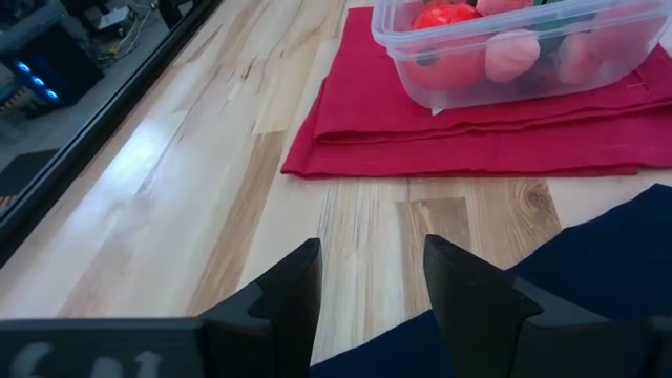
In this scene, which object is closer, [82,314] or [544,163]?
[544,163]

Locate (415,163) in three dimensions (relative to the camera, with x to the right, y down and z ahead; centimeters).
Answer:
(4.9, -1.9, 22.0)

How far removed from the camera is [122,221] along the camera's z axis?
0.271 metres

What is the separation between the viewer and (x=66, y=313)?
0.222 meters

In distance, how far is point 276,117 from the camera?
30.6 centimetres

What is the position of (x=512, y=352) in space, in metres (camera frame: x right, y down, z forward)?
(0.031, 0.029, 0.060)

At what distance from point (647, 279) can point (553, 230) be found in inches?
1.56

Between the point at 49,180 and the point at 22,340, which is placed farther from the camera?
the point at 49,180

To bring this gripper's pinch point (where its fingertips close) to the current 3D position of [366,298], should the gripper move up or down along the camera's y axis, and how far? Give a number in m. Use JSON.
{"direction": "down", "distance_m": 0.035}

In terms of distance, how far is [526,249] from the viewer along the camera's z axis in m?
0.168

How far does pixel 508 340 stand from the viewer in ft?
0.201

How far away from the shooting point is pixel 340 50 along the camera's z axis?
0.328 meters

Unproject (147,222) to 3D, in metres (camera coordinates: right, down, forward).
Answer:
(-0.148, 0.023, 0.261)

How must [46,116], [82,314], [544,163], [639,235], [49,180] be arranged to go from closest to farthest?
[639,235]
[544,163]
[82,314]
[49,180]
[46,116]

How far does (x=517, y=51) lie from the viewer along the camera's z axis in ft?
0.626

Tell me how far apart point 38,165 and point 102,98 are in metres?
0.721

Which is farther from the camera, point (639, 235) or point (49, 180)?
point (49, 180)

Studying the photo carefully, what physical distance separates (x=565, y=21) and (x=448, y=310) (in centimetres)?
17.0

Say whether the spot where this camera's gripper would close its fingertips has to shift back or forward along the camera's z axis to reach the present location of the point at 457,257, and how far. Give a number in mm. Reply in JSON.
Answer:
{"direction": "back", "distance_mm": 22}

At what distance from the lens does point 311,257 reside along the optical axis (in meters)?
0.089

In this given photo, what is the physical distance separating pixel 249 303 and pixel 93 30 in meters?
4.356

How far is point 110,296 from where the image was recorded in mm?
222

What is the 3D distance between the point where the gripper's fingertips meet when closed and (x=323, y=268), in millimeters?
87

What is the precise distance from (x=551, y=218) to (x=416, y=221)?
0.226ft

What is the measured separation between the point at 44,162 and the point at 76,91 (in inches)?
32.44

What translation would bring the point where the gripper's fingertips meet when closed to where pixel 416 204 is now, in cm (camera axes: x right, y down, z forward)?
(3.6, -1.2, 9.4)

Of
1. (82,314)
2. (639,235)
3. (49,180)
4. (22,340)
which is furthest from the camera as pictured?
(49,180)
